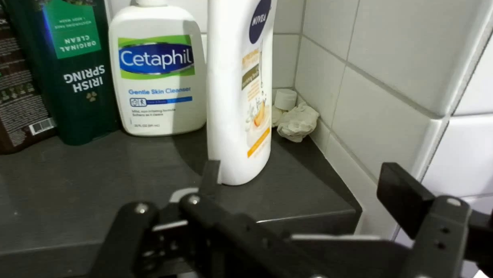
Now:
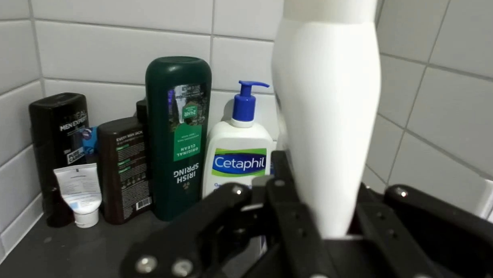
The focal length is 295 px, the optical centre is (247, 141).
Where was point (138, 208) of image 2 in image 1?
[35, 132]
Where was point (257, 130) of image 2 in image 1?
[174, 10]
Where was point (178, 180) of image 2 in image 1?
[76, 88]
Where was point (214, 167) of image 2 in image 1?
[122, 67]
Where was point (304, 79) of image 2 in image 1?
out of view
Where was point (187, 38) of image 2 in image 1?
out of view
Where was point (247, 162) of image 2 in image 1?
[167, 57]
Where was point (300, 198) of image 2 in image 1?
on the gripper
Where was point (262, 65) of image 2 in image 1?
out of view
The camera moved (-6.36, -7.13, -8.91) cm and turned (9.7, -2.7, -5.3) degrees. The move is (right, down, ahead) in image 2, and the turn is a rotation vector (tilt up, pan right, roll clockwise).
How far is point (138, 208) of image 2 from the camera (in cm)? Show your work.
In image 1: (35, 132)
Lens distortion: small
Without the rotation = (35, 132) rotated by (-9.7, 2.7, 5.3) degrees = (54, 163)
Disparity in x = 54 − 138 = -84 px
Pixels from centre = 54 − 247 = -193 px
Depth = (focal length × move right − pixels from centre × move ahead) / disparity = (295 × (-6.36) − (-193) × (-8.91)) / (-84) = (-1876.2 − 1719.63) / (-84) = -3595.83 / (-84) = 42.8 cm
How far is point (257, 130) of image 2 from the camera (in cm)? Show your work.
In image 1: (174, 10)
Lens distortion: small
Without the rotation = (174, 10) rotated by (-9.7, 2.7, 5.3) degrees = (202, 62)
Disparity in y = 62 − 130 = -68 px
Pixels from centre = 62 − 141 = -79 px
Depth = (focal length × move down − pixels from centre × move ahead) / disparity = (295 × (-7.13) − (-79) × (-8.91)) / (-68) = (-2103.35 − 703.89) / (-68) = -2807.24 / (-68) = 41.3 cm
